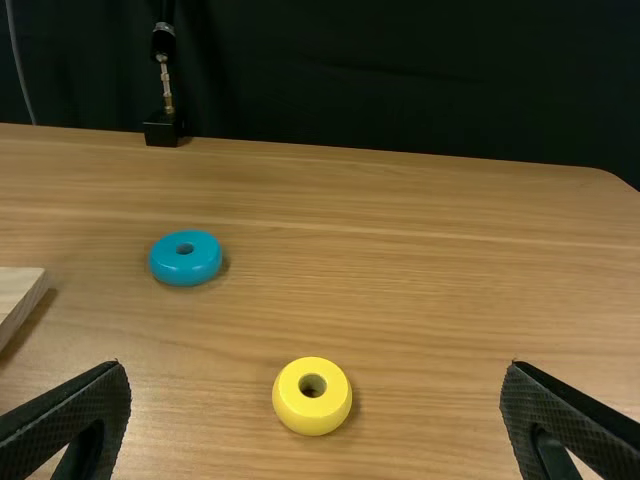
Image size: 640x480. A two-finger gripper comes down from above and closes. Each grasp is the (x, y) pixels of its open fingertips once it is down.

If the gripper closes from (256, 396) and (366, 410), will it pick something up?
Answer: Yes

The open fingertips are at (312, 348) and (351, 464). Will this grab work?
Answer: Yes

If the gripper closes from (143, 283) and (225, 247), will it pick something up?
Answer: Yes

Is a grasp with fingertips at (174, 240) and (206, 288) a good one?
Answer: Yes

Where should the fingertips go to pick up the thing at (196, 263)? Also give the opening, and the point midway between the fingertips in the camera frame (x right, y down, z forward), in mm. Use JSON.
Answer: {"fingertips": [[137, 271], [233, 256]], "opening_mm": 83, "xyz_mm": [-113, 20, 347]}

